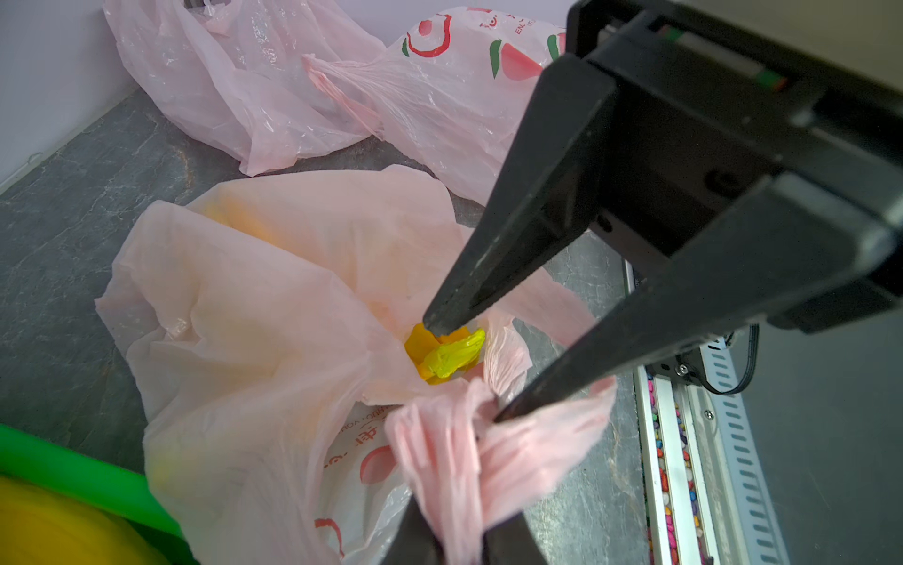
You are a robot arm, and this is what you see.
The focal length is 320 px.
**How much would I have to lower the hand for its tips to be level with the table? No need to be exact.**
8 inches

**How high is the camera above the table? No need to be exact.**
13 inches

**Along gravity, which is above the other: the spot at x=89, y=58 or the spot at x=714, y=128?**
the spot at x=714, y=128

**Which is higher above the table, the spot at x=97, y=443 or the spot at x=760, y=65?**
the spot at x=760, y=65

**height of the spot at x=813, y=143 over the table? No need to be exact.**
12 inches

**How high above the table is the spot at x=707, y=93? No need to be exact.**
12 inches

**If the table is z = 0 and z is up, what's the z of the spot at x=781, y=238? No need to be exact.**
11 inches

